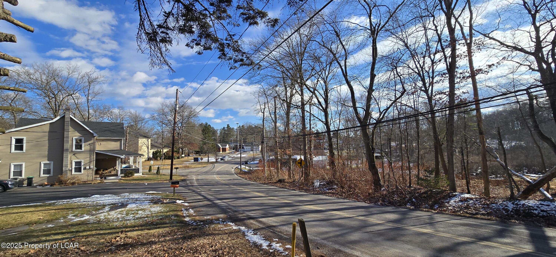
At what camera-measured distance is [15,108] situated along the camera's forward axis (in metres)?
5.27

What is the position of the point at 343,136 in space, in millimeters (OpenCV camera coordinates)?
(8015, 913, 29516)

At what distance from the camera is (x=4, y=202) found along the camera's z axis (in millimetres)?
14031

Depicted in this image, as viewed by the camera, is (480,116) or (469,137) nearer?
(480,116)

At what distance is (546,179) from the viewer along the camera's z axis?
388 inches

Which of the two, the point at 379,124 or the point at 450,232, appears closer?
the point at 450,232

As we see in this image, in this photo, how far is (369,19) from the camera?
49.9ft

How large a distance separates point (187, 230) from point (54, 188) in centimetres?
2192

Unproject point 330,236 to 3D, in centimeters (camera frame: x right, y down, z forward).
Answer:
(147, 302, 677)

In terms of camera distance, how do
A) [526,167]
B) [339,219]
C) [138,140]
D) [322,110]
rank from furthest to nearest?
1. [138,140]
2. [526,167]
3. [322,110]
4. [339,219]

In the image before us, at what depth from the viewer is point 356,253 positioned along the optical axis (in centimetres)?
557

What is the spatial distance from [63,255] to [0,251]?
1.50m

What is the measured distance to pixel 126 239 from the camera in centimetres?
649

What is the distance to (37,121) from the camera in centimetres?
3056

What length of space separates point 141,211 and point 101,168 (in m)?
27.2

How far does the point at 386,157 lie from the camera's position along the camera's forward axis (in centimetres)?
1537

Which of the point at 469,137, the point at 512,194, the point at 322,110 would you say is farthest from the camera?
the point at 322,110

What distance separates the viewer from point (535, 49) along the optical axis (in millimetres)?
10367

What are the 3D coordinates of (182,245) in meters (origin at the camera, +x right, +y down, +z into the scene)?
(-2.39, 2.93, 6.07)

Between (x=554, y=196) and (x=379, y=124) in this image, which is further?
(x=379, y=124)

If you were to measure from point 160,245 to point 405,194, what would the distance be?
38.5 feet

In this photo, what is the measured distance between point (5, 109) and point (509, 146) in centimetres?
4647

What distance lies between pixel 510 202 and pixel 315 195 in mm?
9517
